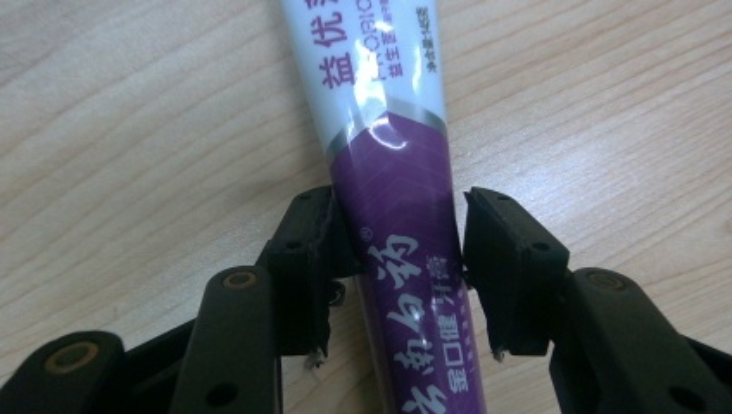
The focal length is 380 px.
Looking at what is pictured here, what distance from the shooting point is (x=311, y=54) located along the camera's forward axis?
3.64 inches

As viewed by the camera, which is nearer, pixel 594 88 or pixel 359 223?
pixel 359 223

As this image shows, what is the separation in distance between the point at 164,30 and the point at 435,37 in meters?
0.07

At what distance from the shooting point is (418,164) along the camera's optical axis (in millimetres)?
93

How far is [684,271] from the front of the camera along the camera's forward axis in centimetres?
13.1

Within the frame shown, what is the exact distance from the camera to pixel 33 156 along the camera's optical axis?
0.334ft

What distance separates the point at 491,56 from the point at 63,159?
0.13 meters

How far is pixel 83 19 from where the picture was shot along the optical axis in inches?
3.86

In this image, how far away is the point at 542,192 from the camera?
120mm

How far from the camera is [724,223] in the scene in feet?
0.42

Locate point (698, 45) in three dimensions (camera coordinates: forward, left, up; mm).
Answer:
(118, -105, 51)

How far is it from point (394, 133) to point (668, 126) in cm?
9.7

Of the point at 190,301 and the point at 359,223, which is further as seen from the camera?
the point at 190,301

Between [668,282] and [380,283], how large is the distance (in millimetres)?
112

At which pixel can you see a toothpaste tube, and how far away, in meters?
(392, 173), 0.091 meters

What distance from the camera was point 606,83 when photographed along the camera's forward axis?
117mm

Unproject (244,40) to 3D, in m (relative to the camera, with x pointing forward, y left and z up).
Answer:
(0.103, 0.034, 0.046)

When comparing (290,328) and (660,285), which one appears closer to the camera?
(290,328)
